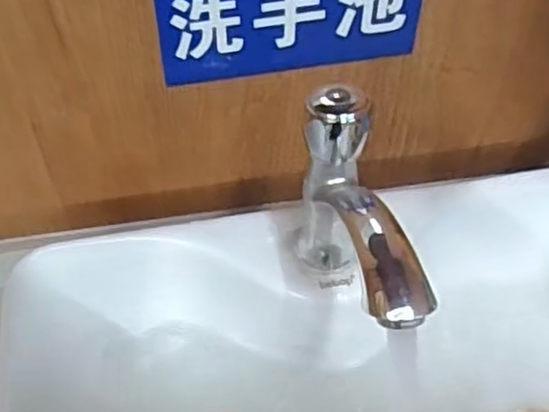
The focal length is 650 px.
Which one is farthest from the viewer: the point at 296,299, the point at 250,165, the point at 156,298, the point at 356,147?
the point at 250,165

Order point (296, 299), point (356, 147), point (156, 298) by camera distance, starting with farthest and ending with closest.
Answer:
point (156, 298), point (296, 299), point (356, 147)

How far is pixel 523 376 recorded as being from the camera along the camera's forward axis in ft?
1.667

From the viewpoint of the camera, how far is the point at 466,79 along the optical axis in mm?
583

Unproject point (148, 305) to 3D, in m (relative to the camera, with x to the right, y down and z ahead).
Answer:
(-0.101, 0.080, 0.510)

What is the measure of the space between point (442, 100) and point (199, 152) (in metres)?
0.216

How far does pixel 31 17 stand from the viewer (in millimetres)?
448

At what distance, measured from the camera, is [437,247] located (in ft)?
1.746

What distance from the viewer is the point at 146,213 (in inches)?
24.19

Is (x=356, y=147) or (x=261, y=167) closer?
(x=356, y=147)

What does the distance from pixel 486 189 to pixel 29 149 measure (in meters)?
0.374

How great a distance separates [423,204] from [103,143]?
0.876 ft

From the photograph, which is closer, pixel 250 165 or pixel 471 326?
pixel 471 326

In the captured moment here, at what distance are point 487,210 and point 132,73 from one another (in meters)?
0.299

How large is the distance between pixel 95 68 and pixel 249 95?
126 mm

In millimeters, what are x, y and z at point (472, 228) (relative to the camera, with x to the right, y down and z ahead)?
(153, 18, 536)

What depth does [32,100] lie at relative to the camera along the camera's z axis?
49.7cm

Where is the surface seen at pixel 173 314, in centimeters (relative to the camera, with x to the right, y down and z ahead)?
(-8.2, 8.8, 51.5)

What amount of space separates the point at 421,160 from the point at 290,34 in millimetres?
204

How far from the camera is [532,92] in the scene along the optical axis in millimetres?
608

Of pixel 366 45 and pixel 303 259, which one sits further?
pixel 366 45

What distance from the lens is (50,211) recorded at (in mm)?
581

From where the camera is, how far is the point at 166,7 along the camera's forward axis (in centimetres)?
46.7
